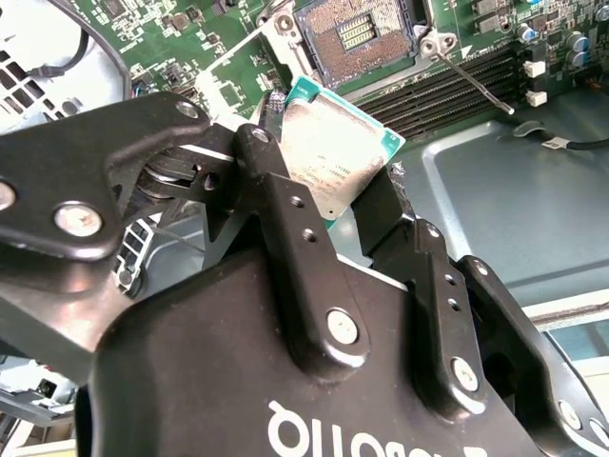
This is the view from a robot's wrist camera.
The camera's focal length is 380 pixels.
[request] Estimate depth: the surface at (x=382, y=367). Use a full sentence.
[reply] The z-distance from the camera to the surface at (x=382, y=367) is 2.9 inches.
[request] Given the surface at (x=345, y=127) and the surface at (x=88, y=197), return the one closer to the camera. Use a full sentence.
[reply] Comparing the surface at (x=345, y=127) with the surface at (x=88, y=197), the nearer to the camera is the surface at (x=88, y=197).
[request] What is the Euclidean distance between the surface at (x=88, y=197) and the surface at (x=455, y=400)? Use a full sentence.
[reply] A straight line from the surface at (x=88, y=197) to the surface at (x=455, y=400) would be 3.0 inches long.
[request] Which is at a greater distance from the camera, the surface at (x=42, y=42) or the surface at (x=455, y=400)? Use a full sentence.
[reply] Measured from the camera, the farther of the surface at (x=42, y=42) and the surface at (x=455, y=400) is the surface at (x=42, y=42).
[request] How far away from the viewer does the surface at (x=581, y=155) sit? Use a full sentence.
[reply] From the viewpoint of this photo, the surface at (x=581, y=155) is 8.2 inches away.
[request] I'm wondering how far the surface at (x=345, y=127) is from the surface at (x=42, y=42). Use a full sentence.
[reply] distance from the surface at (x=42, y=42) to the surface at (x=345, y=127) is roughly 8.4 inches
[request] What distance separates the surface at (x=129, y=30) from the camera? Use a full sentence.
[reply] The surface at (x=129, y=30) appears at a camera distance of 8.7 inches.
